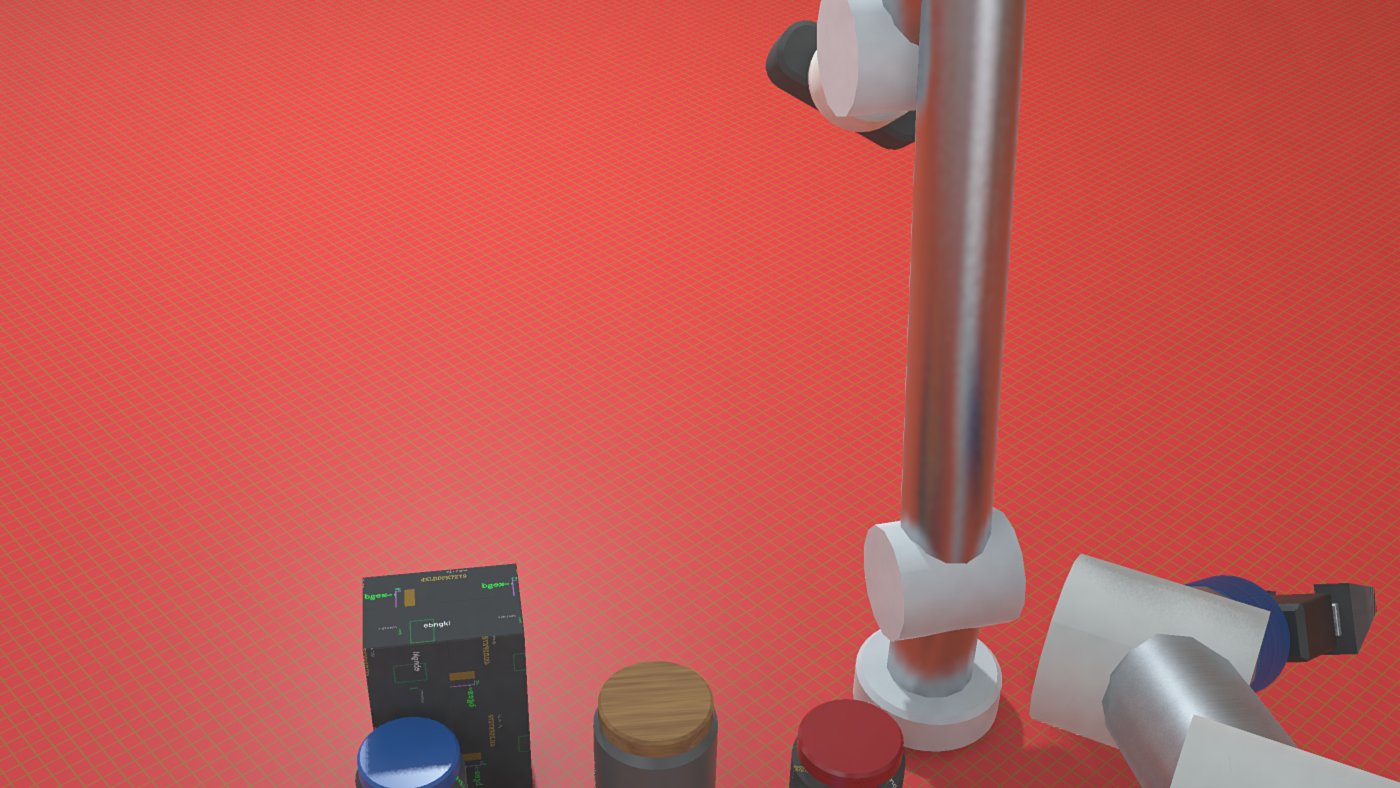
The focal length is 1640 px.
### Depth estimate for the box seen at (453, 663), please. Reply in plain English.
Roughly 103.2 centimeters from the viewpoint.

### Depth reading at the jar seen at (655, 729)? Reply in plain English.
Approximately 100.8 centimeters.

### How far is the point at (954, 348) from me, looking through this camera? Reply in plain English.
I'd say 102.9 centimeters.

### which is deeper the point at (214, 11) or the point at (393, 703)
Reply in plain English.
The point at (214, 11) is further.

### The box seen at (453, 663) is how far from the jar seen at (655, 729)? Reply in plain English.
Somewhere around 13.5 centimeters.

